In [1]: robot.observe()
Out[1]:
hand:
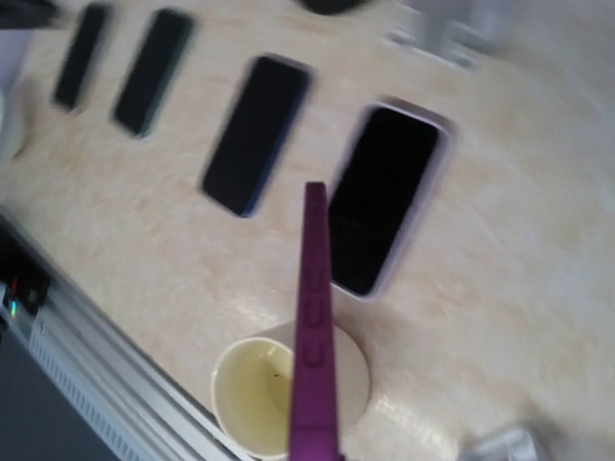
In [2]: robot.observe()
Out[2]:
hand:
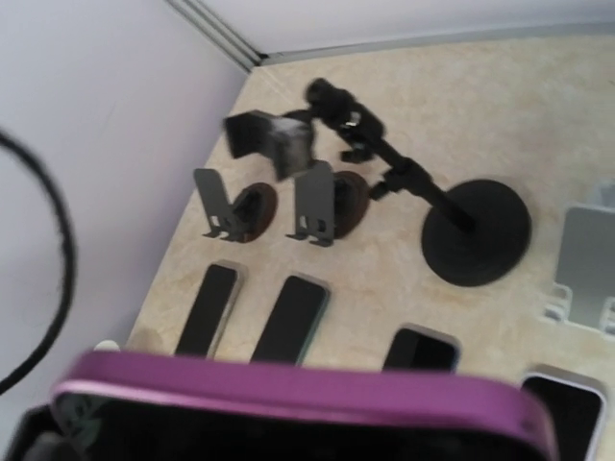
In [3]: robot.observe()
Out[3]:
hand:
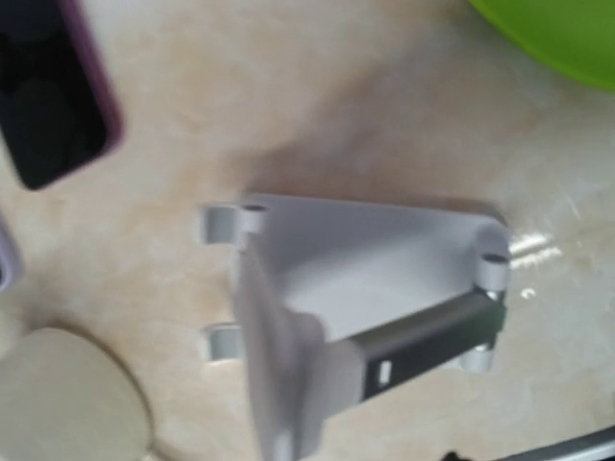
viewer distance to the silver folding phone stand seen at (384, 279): 8 inches
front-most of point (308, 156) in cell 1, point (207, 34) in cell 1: Point (308, 156) in cell 1
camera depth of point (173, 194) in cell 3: 8 inches
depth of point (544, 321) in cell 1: 13 inches
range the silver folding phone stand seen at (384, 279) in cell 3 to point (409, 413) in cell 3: 3 inches
